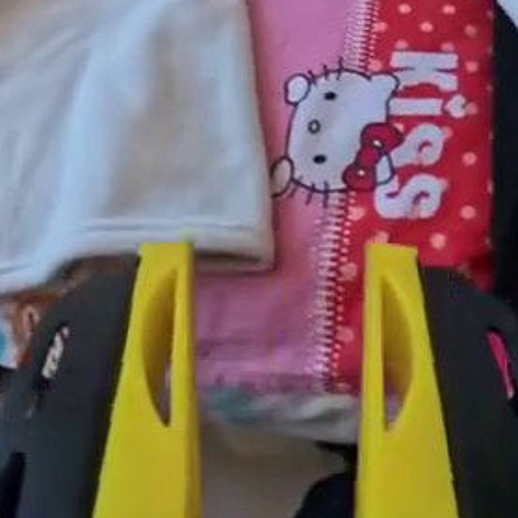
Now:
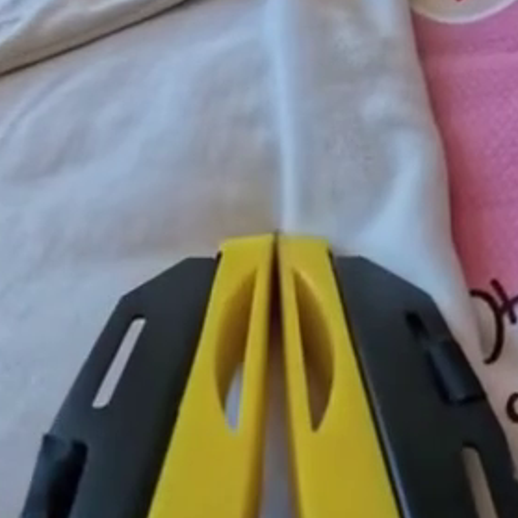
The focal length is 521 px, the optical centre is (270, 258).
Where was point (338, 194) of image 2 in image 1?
[235, 45]
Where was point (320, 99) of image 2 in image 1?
[225, 0]
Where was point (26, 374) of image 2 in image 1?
[79, 146]
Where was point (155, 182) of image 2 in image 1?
[135, 45]
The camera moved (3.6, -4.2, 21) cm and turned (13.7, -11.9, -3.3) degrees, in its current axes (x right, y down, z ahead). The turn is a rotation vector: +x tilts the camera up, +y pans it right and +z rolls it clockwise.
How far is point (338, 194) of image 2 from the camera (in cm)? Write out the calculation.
In image 1: (235, 45)
Lens distortion: too large to triangulate
Depth: about 16.9 cm
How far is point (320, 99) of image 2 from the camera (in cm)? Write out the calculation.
In image 1: (225, 0)
Lens distortion: too large to triangulate
Depth: about 19.2 cm
